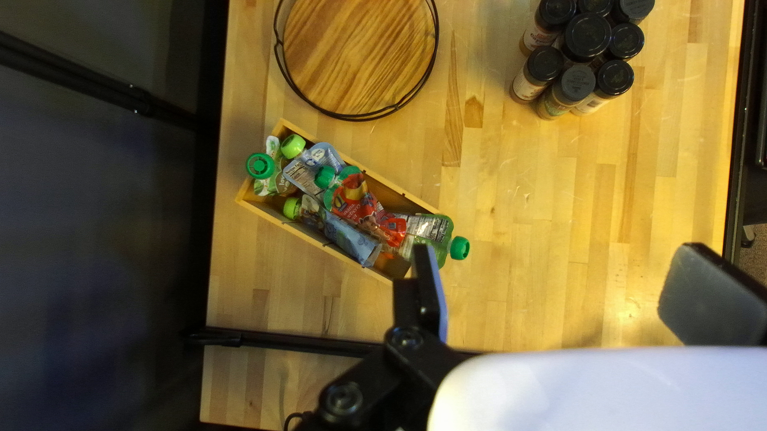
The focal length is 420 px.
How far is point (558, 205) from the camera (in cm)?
62.8
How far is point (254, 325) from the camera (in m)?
0.675
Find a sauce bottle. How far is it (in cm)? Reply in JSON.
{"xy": [616, 72], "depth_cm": 51.4}
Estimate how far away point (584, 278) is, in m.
0.625
